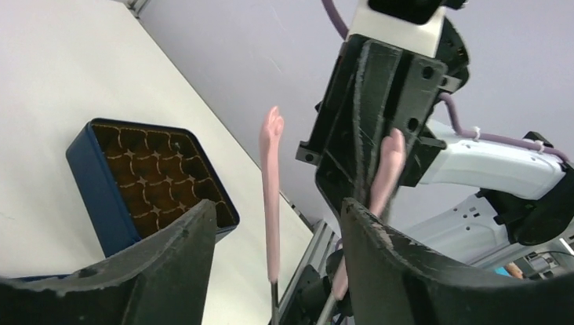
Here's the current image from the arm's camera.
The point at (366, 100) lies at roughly 0.203 m from the camera.
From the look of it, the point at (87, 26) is 0.626 m from the camera.
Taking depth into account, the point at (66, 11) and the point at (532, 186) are 0.784 m apart.
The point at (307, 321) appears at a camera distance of 0.552 m.
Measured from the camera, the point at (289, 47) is 0.789 m away.
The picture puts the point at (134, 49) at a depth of 0.700 m.
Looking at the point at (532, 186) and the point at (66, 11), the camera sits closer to the point at (532, 186).
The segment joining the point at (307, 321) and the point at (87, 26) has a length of 0.662 m.
